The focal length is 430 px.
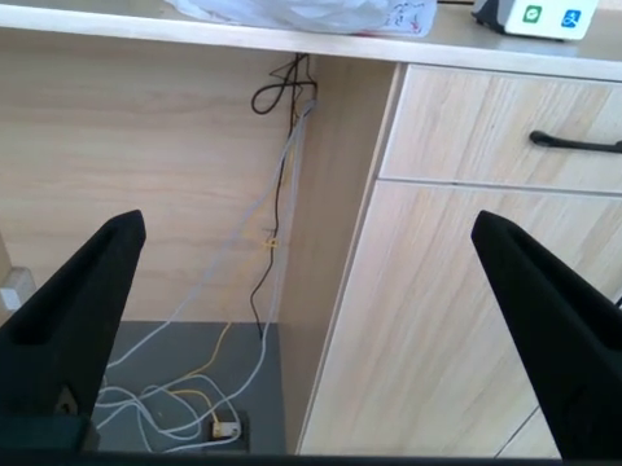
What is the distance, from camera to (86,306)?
0.282 feet

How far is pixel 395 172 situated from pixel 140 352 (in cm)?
94.5

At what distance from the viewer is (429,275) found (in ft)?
2.025

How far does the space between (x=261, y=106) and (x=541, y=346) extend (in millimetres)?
862

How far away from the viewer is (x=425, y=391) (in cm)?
80.6

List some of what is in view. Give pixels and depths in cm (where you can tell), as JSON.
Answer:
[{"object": "countertop", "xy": [21, 13]}, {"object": "white scanner", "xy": [534, 16]}, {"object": "grey floor", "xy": [158, 369], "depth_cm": 110.9}, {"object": "drawer", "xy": [489, 123], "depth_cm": 47.8}, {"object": "white shopping bag", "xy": [301, 13]}]

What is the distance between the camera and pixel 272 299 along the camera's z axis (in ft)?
4.016

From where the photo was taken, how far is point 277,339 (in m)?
1.213

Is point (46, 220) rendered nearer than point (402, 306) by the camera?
No

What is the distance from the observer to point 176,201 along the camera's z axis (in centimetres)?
100.2

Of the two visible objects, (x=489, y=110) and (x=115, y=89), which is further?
(x=115, y=89)

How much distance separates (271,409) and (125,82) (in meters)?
0.853

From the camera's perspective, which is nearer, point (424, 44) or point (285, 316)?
point (424, 44)

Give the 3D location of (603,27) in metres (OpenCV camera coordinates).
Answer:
(0.400, -0.283, 0.618)

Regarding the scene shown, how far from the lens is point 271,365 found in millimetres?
1160

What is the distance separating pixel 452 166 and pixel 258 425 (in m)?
0.847

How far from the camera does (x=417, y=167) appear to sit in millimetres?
500

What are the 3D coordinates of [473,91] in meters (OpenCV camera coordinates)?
(0.165, -0.146, 0.451)
